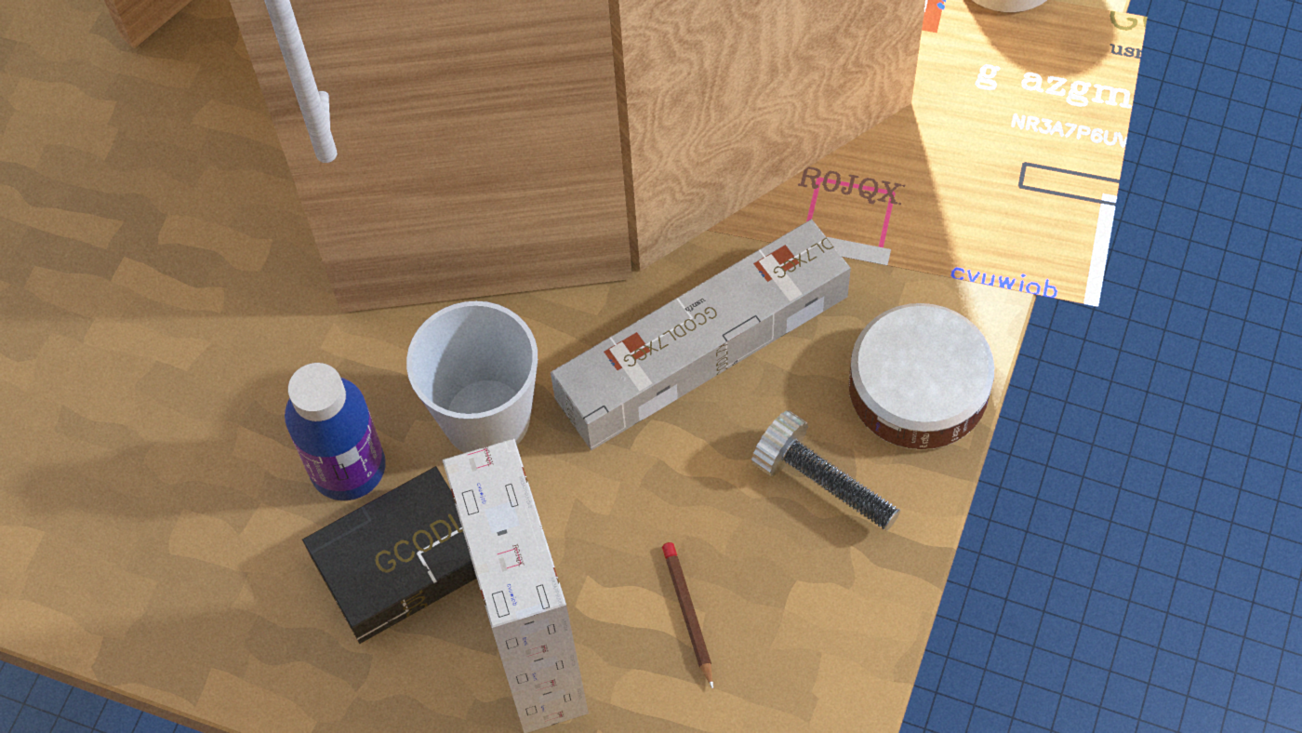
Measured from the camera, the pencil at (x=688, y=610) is 3.9 feet away.
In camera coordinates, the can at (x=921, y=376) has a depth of 4.0 feet.
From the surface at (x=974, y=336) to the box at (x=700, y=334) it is 0.5 feet.
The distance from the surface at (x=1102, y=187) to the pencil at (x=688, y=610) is 1.3 feet.
